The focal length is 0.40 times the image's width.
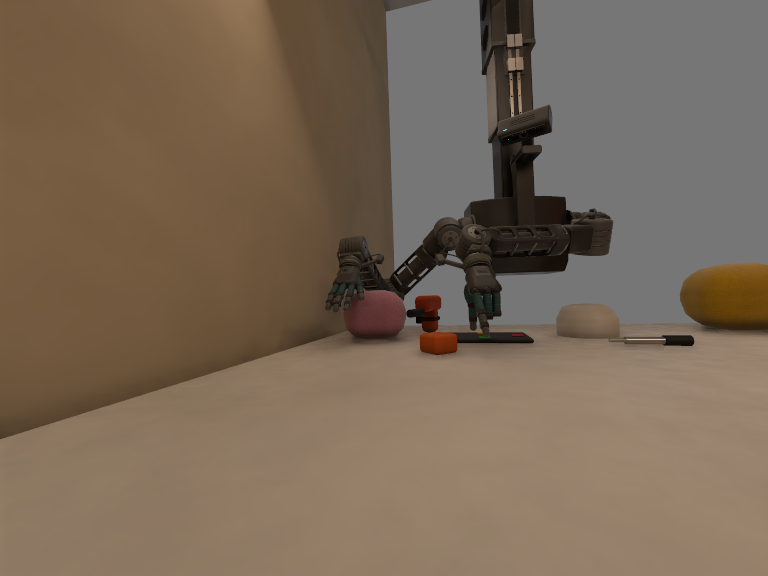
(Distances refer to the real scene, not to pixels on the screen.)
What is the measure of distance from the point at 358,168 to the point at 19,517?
158.9 cm

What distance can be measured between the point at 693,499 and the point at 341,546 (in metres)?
0.199

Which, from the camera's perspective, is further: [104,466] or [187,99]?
[187,99]

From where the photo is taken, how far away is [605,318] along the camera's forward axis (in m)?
0.804

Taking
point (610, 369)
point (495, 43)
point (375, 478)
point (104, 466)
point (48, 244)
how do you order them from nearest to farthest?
point (375, 478) < point (104, 466) < point (48, 244) < point (610, 369) < point (495, 43)

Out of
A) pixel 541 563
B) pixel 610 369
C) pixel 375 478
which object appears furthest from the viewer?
pixel 610 369

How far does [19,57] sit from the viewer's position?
37.5cm

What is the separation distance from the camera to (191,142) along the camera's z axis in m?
0.610

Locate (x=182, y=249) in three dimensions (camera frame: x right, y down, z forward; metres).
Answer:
(-0.361, -0.069, 0.582)

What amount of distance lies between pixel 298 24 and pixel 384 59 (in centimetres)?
146.8

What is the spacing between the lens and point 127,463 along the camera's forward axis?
24.8 cm

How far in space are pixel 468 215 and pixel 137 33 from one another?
0.999m

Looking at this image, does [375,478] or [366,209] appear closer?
[375,478]

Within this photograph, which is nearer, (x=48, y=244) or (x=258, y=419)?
(x=258, y=419)

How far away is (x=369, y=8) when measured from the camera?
192.6 centimetres

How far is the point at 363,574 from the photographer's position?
14.2 cm

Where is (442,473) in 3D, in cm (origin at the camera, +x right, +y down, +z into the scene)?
(4.0, 12.6, 22.0)

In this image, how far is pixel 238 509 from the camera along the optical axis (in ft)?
0.621

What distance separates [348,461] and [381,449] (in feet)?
0.098

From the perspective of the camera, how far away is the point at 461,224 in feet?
3.700

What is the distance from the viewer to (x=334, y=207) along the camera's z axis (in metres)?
1.281

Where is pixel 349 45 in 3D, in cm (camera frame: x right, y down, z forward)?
(-16.3, -114.8, 153.8)

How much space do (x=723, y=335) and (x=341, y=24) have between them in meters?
1.761
